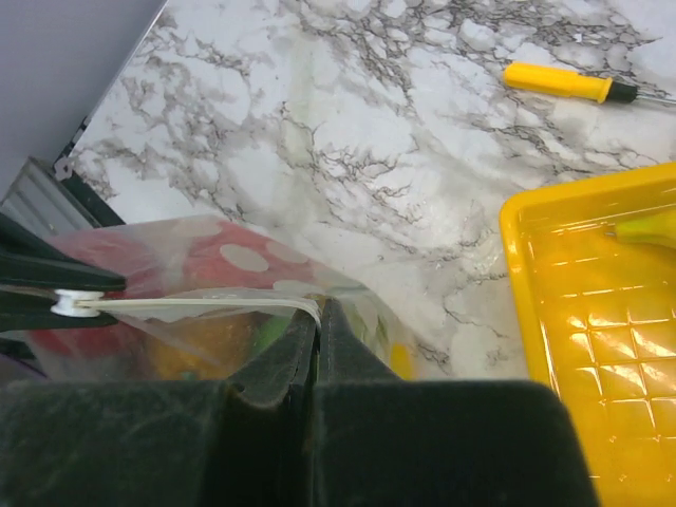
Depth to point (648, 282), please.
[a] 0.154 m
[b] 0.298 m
b
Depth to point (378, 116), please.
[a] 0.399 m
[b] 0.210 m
a
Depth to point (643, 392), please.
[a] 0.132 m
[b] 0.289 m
b
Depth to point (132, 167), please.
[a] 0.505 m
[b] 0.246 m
a
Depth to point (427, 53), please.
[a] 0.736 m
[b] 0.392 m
b
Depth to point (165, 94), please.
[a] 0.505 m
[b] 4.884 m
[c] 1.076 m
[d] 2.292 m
a
